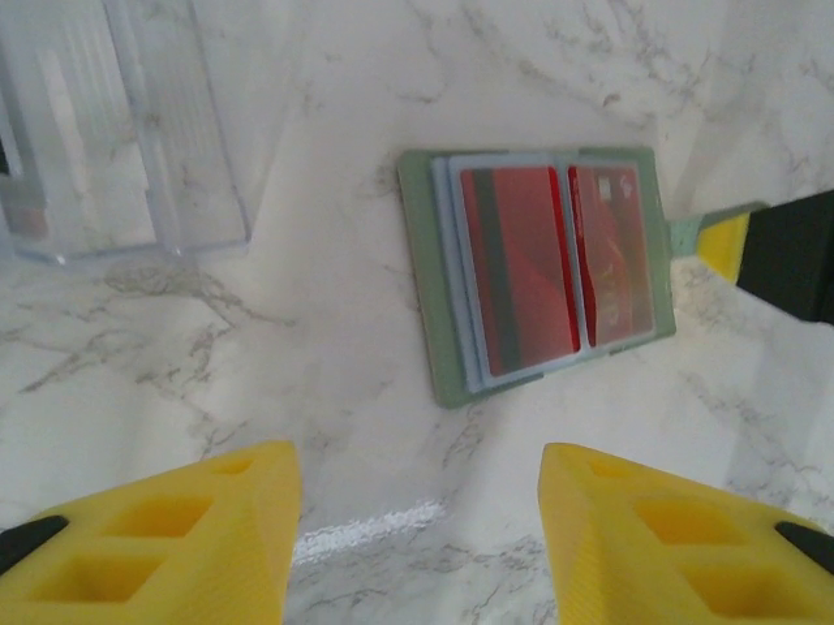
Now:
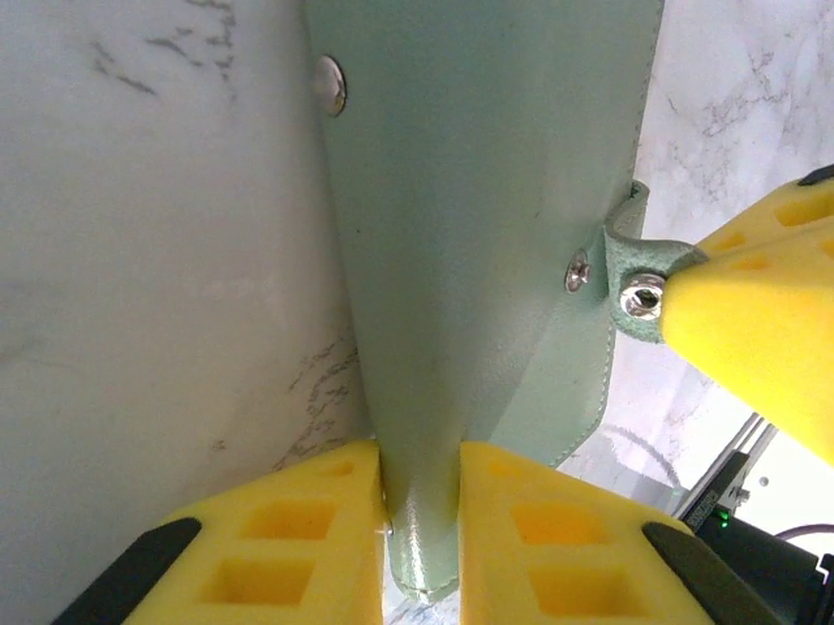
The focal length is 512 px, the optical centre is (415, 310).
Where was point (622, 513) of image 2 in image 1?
on the gripper
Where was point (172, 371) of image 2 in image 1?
[424, 394]
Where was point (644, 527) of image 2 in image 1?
on the gripper
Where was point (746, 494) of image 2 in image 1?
out of view
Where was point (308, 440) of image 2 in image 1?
[467, 431]
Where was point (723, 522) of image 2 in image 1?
out of view
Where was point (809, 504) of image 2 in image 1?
out of view
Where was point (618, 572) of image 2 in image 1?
on the gripper
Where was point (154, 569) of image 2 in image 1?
on the gripper
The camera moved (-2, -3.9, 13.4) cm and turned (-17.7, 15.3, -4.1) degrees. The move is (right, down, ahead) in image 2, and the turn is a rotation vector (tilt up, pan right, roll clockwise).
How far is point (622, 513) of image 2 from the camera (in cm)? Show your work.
Same point in image 1: it moves with the camera, so can't triangulate
Estimated depth ≈ 6.5 cm
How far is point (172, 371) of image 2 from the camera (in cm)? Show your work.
Same point in image 1: (424, 394)
Lens distortion: small
Corrected for the turn = (424, 394) rotated by (17.7, -15.3, 4.1) degrees = (283, 229)
Shift in y = 229 - 371 = -142 px
Pixels from centre = 229 - 310 = -81 px
Depth = (focal length * move down - pixels from centre * move ahead) / shift = (512 * (-3.9) - (-81) * 13.4) / (-142) = (-1996.8 - (-1085.4)) / (-142) = -911.4 / (-142) = 6.4 cm
